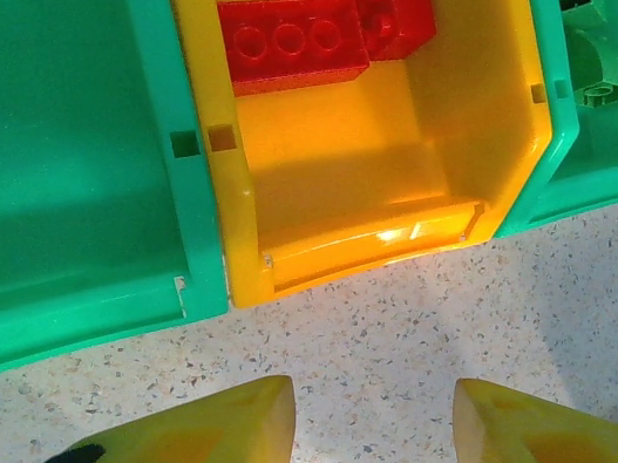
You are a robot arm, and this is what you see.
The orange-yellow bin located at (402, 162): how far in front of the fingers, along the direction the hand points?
I'd say 0.151 metres.
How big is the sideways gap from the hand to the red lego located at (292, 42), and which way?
Should be 0.034 metres left.
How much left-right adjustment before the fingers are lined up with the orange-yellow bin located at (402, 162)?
It's 0.014 metres right.
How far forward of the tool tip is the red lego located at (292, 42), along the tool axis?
The red lego located at (292, 42) is 0.132 metres ahead.
